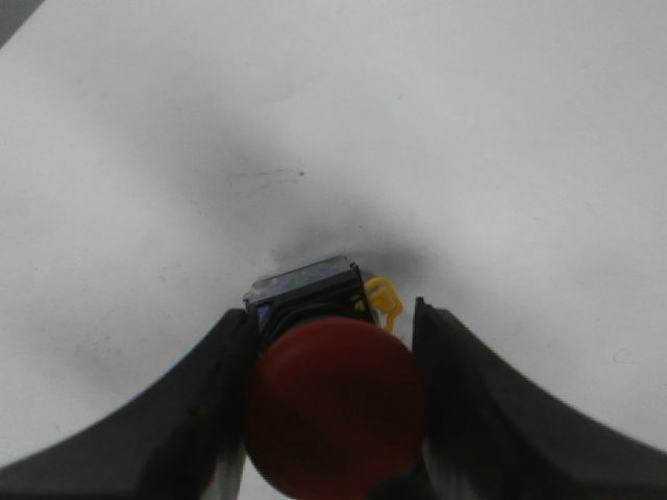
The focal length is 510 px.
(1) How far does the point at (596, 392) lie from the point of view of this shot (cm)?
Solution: 19.3 centimeters
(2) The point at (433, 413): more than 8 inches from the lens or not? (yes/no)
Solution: no
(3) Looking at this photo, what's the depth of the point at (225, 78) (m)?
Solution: 0.163 meters
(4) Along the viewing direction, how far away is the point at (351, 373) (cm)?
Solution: 10.1 centimeters
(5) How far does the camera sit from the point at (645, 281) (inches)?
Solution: 7.5 inches
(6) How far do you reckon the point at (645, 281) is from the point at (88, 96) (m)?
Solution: 0.202 meters
